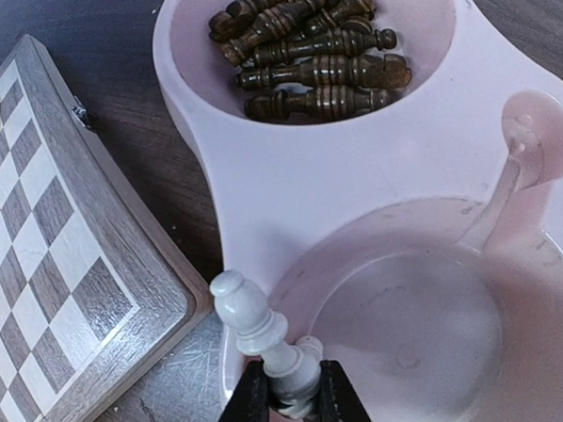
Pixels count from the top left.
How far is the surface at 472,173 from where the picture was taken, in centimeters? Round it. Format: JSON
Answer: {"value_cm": 9}
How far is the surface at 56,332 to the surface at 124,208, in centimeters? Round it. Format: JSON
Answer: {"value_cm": 8}
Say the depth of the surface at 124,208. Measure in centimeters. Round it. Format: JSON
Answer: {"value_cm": 14}
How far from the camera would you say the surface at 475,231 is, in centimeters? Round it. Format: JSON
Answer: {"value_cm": 11}
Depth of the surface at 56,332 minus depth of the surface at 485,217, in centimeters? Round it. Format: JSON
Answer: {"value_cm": 3}
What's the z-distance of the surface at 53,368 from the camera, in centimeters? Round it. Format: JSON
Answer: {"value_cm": 13}
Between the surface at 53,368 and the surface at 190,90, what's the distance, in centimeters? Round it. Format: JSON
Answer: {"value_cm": 17}
